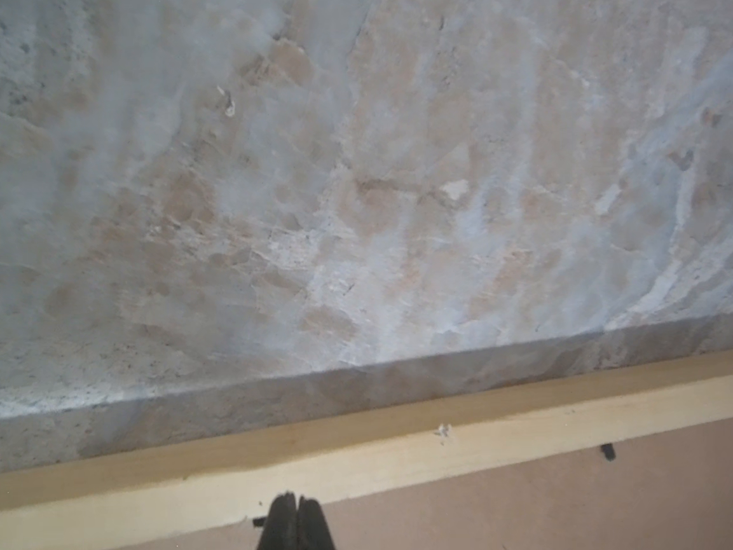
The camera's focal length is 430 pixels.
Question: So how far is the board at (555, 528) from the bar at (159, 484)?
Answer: Roughly 13.6 cm.

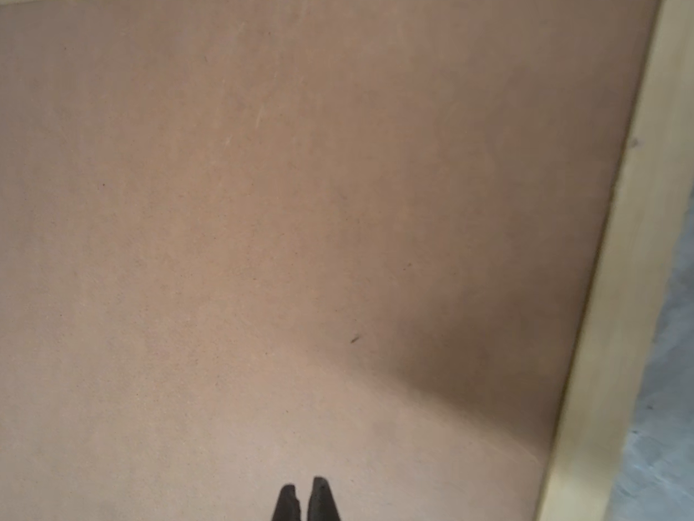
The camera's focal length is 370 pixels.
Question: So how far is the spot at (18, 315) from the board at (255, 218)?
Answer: Roughly 17.3 cm.

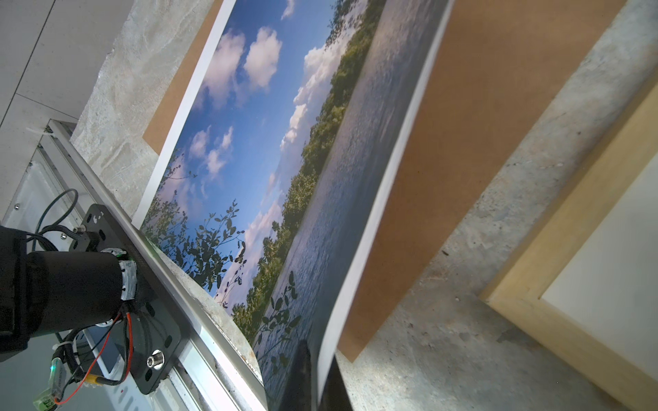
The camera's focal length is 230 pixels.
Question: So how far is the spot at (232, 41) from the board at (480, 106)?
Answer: Roughly 22.0 cm.

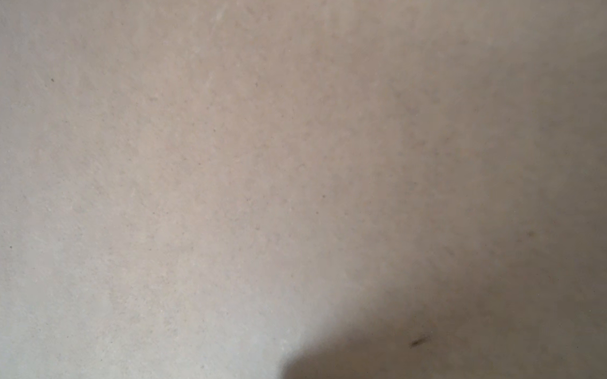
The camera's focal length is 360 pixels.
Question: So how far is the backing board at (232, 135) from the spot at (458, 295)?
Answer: Roughly 7.2 cm.

